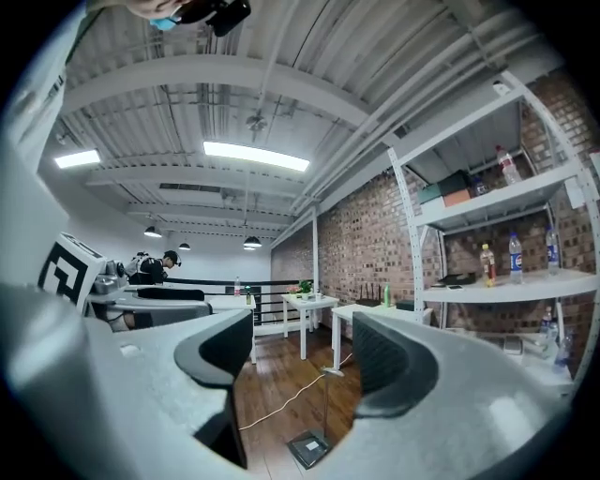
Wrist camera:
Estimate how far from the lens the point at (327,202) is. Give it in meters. 2.711
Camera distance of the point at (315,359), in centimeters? 147.9
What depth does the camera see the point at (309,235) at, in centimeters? 336.0
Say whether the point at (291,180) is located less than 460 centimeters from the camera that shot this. yes
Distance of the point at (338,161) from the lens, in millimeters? 1928
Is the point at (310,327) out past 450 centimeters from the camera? no
